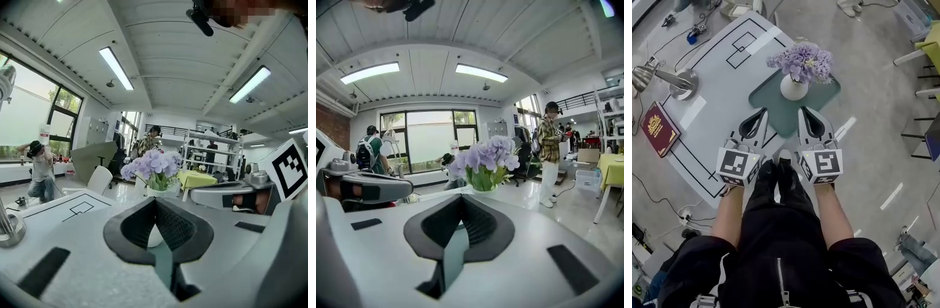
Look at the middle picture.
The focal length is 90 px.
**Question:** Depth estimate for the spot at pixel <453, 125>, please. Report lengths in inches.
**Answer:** roughly 123.8 inches

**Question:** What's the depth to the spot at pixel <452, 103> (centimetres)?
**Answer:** roughly 284.4 centimetres

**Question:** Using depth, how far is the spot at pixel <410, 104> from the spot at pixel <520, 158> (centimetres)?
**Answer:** roughly 357.4 centimetres

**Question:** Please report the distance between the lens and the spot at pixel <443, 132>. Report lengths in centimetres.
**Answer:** roughly 302.0 centimetres

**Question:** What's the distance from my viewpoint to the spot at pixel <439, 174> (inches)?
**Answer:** roughly 103.7 inches

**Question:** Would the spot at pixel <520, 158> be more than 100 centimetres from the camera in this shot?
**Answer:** yep

